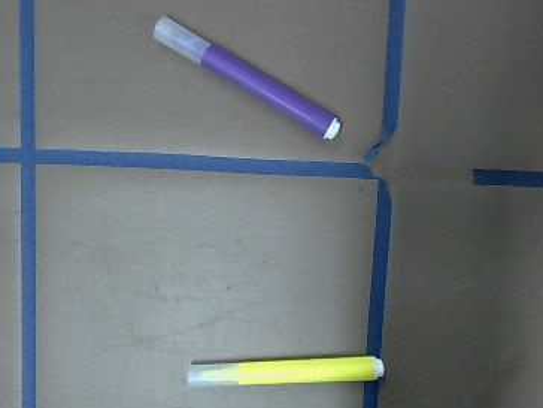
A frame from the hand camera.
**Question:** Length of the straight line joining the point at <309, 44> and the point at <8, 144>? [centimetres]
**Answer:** approx. 21 centimetres

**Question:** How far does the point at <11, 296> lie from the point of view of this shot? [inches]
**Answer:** approx. 19 inches

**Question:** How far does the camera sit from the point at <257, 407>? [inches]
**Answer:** approx. 19 inches

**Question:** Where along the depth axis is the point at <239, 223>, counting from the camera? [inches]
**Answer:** approx. 18 inches

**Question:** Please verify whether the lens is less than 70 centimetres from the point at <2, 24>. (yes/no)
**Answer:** yes

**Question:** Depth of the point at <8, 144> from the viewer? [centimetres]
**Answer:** approx. 47 centimetres

